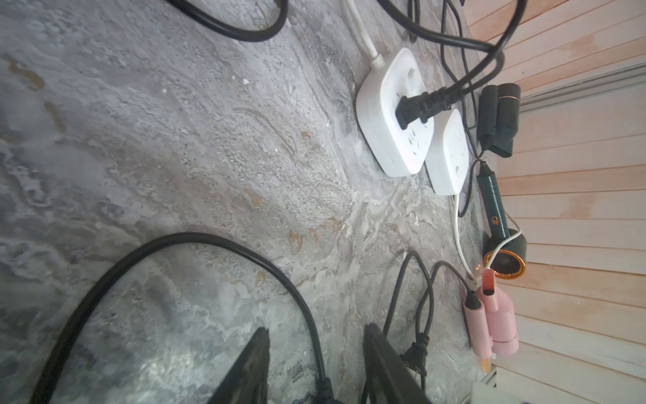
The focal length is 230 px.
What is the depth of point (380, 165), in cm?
22.7
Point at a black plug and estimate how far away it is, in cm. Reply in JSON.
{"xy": [414, 358], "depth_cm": 24.9}
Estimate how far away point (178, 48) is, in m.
0.112
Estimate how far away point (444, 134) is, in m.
0.283
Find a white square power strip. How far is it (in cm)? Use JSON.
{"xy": [398, 146], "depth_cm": 20.0}
